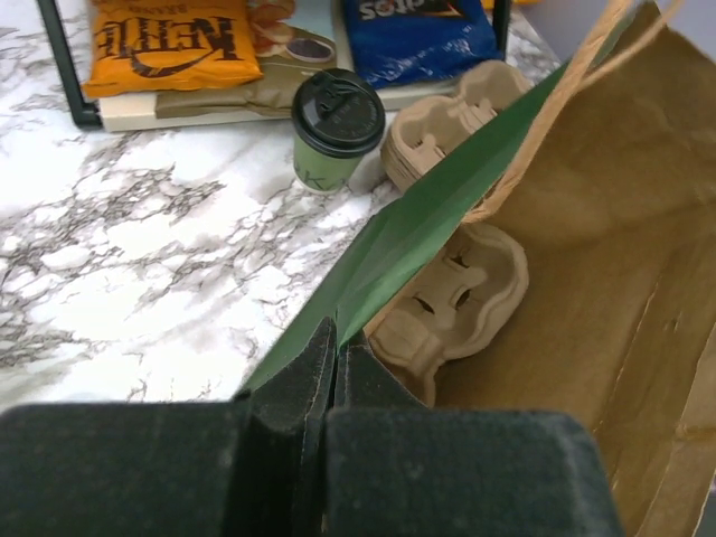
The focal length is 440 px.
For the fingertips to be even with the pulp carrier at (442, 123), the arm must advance 37 cm.
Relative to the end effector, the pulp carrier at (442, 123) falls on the right.
